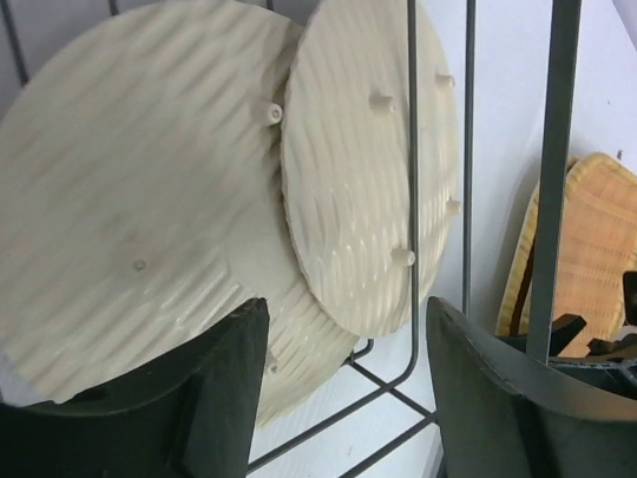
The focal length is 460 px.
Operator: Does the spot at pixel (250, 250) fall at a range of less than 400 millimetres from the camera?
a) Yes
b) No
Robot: a)
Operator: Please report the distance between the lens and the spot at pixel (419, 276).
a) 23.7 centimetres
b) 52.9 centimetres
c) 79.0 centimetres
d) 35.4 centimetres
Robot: a)
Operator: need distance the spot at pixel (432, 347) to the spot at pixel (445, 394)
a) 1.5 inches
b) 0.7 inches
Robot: b)
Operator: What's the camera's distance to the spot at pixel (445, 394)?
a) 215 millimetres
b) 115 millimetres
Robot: b)
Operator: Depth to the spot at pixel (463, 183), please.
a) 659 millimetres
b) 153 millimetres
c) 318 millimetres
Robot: c)
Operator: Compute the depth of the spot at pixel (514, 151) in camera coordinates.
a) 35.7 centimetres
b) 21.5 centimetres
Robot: a)
